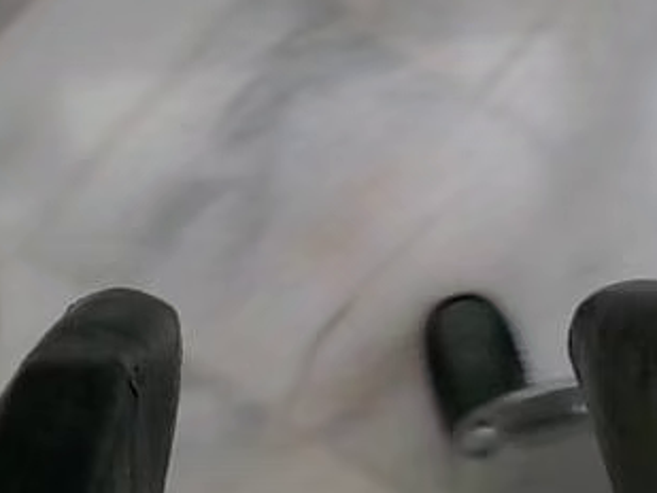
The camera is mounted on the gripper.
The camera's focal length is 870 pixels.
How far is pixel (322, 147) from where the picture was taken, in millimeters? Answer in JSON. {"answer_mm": 661}
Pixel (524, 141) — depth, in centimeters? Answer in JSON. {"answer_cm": 65.1}
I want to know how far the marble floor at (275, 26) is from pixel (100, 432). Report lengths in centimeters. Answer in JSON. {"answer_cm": 62.3}
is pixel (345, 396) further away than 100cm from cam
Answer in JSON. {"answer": false}
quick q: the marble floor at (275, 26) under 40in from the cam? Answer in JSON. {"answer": true}
